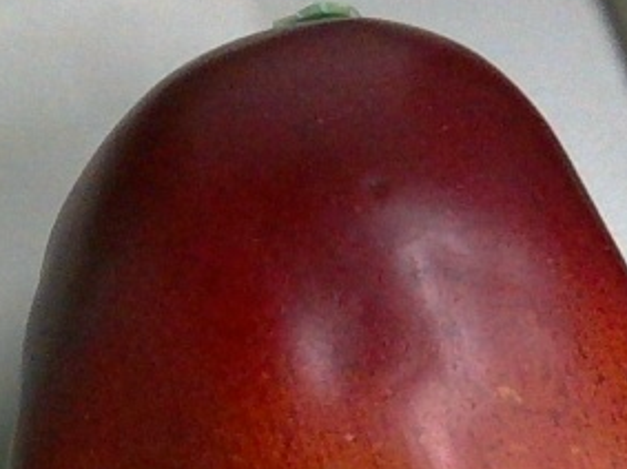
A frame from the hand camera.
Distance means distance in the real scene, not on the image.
The spot at (156, 138) lies at a distance from the spot at (111, 461) of about three centimetres.
The distance between the lens and the spot at (495, 80) is eight centimetres.
Seen from the camera, the spot at (264, 399) lies at a depth of six centimetres.
Along the camera's viewing axis, the spot at (156, 138) is eight centimetres out.
The camera sees the spot at (417, 348) at a depth of six centimetres.
